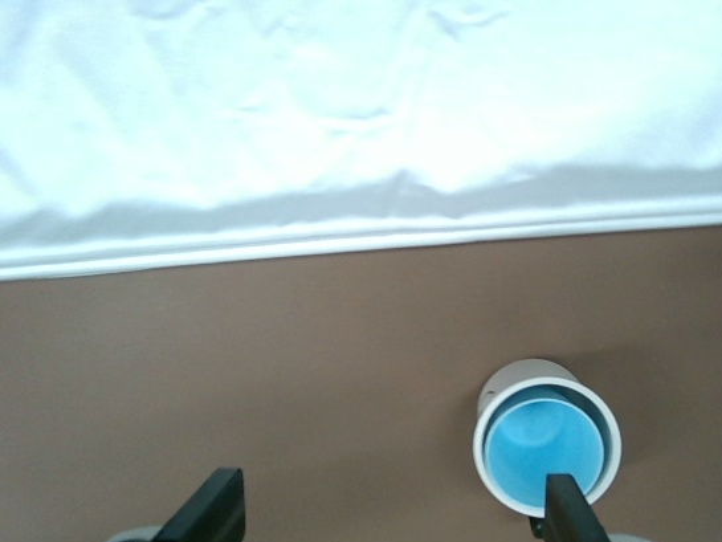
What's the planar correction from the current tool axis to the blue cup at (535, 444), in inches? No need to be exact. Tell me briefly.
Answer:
The gripper should go 3 inches right and 2 inches down.
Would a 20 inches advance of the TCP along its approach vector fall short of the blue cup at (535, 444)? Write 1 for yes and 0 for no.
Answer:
0
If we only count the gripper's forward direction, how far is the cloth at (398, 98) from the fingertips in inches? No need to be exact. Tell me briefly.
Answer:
10 inches forward.
